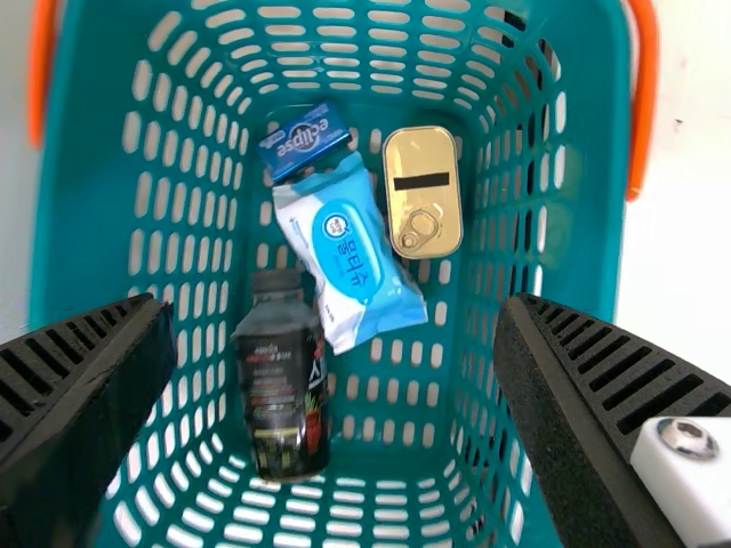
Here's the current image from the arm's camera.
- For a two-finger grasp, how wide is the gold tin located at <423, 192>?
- About 56 mm.
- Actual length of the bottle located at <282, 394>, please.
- About 160 mm.
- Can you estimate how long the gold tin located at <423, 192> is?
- About 100 mm.
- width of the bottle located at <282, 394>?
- About 65 mm.
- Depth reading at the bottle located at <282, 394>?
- About 332 mm.
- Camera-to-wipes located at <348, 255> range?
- About 337 mm.
